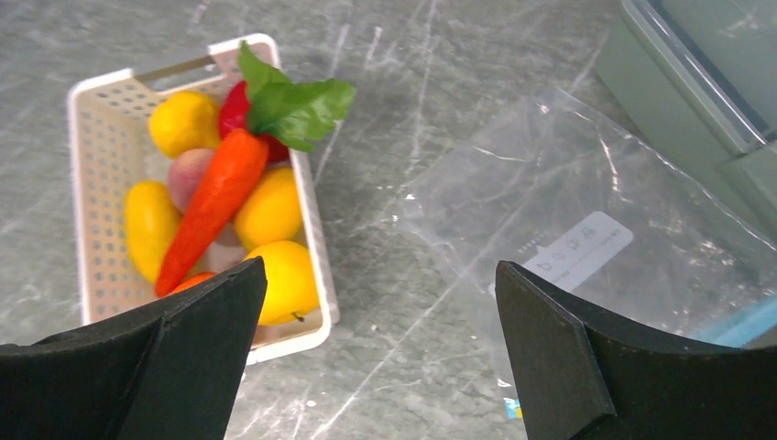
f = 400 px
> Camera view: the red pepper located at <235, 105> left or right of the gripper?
Left, as far as I can tell.
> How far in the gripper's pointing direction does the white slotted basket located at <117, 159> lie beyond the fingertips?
I'd say 9.2 inches.
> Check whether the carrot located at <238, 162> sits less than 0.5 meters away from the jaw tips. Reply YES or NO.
YES
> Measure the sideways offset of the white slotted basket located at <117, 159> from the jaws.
11.5 inches to the left or so.
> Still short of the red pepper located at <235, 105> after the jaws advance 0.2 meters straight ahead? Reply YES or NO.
YES
